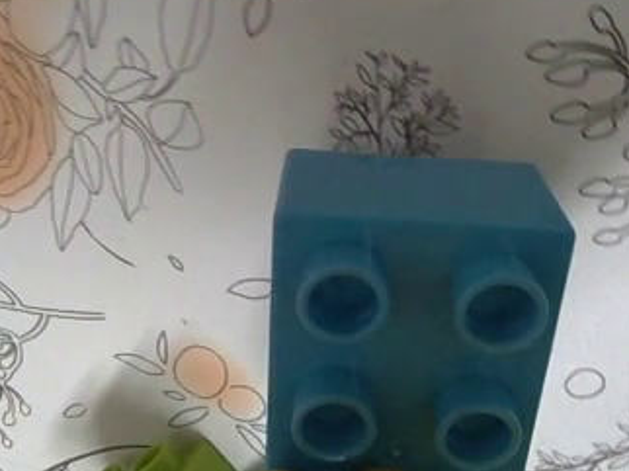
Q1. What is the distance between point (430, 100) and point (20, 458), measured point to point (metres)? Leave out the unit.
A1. 0.129

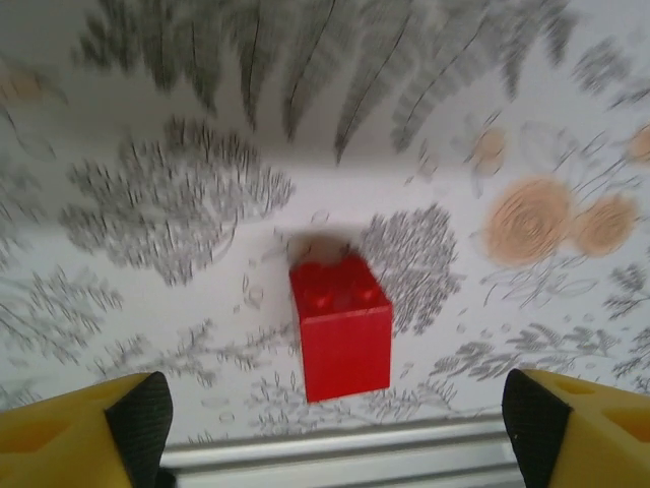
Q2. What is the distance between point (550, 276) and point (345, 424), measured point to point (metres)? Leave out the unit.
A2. 0.122

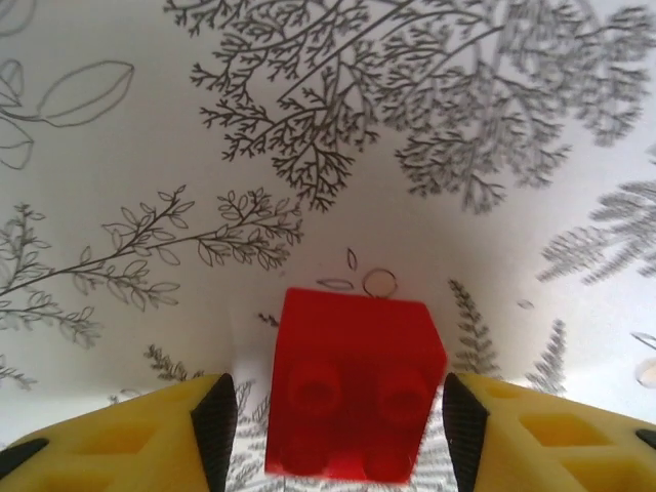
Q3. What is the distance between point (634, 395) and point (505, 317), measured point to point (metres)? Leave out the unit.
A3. 0.043

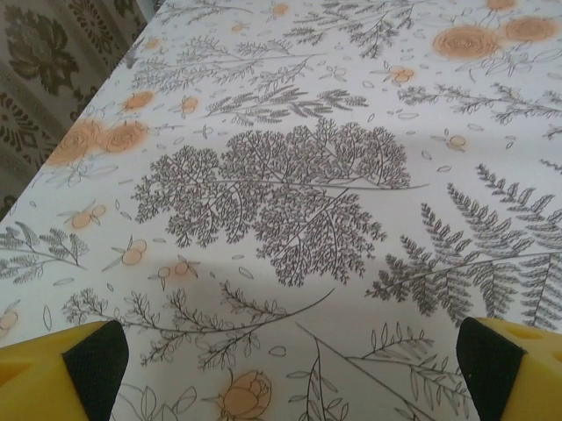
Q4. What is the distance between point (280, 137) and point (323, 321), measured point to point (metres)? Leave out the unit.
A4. 0.114

